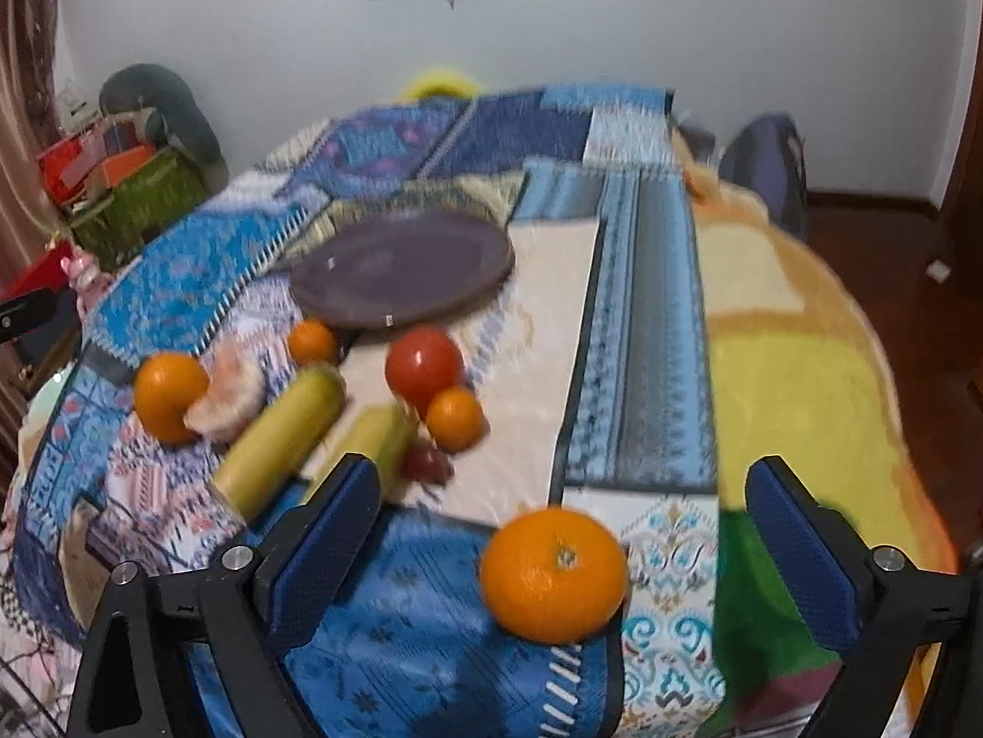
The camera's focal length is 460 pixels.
If the tomato near (422, 366) were perfectly sharp in this shot, would any blur on the small orange near (555, 568) come from it being in front of the focus or behind the focus?
Answer: in front of the focus
If the true camera distance of the tomato near (422, 366) were mistakenly recorded as the distance of the small orange near (555, 568), would the recorded value for the small orange near (555, 568) be too low or too high?
Answer: too high
